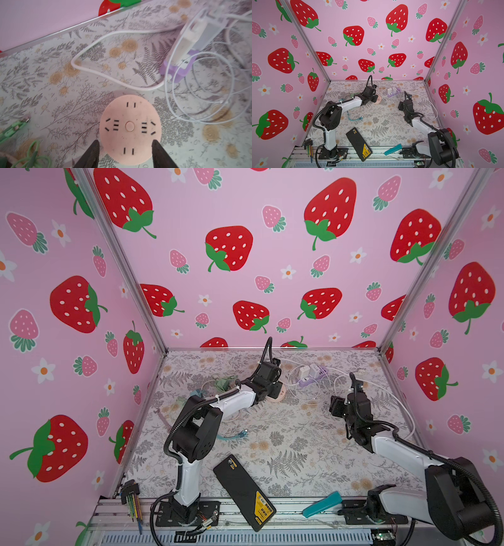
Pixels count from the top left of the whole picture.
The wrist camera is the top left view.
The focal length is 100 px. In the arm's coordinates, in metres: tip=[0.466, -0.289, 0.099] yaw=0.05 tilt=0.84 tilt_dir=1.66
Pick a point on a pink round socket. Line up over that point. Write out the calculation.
Pink round socket: pixel (130, 130)
Spot straight below the gripper: (127, 140)
Gap right in the picture ≈ 0.005 m
Gap up in the picture ≈ 0.012 m
Picture right, in the arm's axes = (cos(yaw), sin(yaw)) = (cos(0.05), sin(0.05)) = (0.999, 0.050)
Picture up, in the arm's axes = (-sin(yaw), cos(yaw)) = (-0.050, 0.999)
Move = gap right × picture right + gap up × picture up = 0.005 × (0.999, 0.050) + 0.012 × (-0.050, 0.999) = (0.004, 0.012) m
New position = tip + move = (0.466, -0.289) + (0.004, 0.012) = (0.470, -0.277) m
Distance to move = √(0.004² + 0.012²) = 0.013 m
Lined up to begin with (within 0.02 m)? 0.013 < 0.02, so yes
